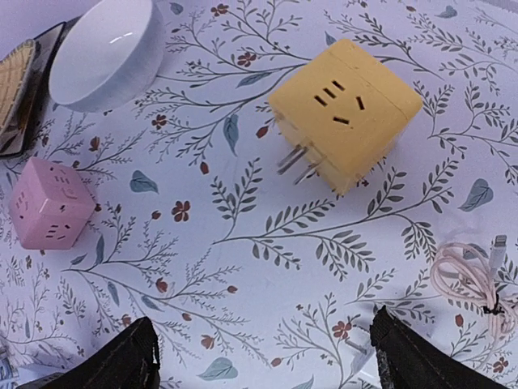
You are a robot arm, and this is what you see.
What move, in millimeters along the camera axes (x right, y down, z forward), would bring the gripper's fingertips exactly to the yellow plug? (39, -92, 30)
